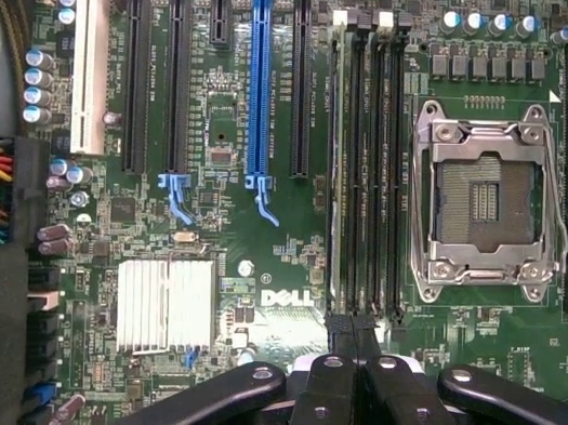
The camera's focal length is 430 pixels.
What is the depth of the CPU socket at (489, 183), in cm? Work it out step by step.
Real size ~ 8.4 cm
Opposite edges: (489, 121), (489, 284)
Apparent size = 284 - 121 = 163 px
Depth = focal length * real size / apparent size = 430 * 8.4 / 163 = 22.2 cm
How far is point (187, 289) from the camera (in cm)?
20.5
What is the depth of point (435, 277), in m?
0.214
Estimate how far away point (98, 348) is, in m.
0.209
